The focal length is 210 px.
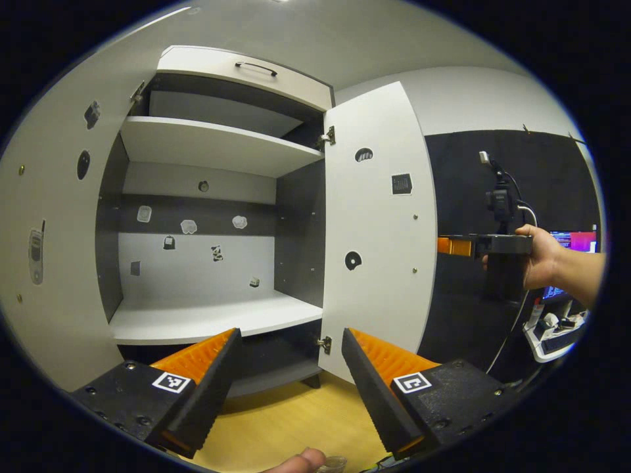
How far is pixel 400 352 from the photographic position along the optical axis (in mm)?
103

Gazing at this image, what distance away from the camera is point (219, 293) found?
1.809 ft

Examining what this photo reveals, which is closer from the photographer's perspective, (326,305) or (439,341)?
(326,305)

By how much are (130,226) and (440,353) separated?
1.804 meters

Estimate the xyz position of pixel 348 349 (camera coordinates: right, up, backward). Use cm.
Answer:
(2.6, -9.1, -12.9)

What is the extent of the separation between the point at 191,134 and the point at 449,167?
138.6cm

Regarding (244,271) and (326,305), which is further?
(244,271)

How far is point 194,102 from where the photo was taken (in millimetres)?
376

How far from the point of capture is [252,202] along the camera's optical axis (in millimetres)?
620

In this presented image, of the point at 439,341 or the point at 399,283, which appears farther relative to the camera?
the point at 439,341

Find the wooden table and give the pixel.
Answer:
(281, 427)

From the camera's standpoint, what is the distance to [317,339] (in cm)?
47.7

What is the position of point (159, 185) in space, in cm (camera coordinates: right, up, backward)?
(-41.2, 16.0, -43.3)

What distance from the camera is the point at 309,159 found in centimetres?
52.2

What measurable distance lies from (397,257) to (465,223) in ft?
3.926

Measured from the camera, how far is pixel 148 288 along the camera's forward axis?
410mm

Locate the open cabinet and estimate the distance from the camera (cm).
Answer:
(215,197), 54.4 cm

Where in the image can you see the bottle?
[332, 464]

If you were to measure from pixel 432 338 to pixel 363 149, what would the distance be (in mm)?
1366

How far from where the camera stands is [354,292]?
16.06 inches
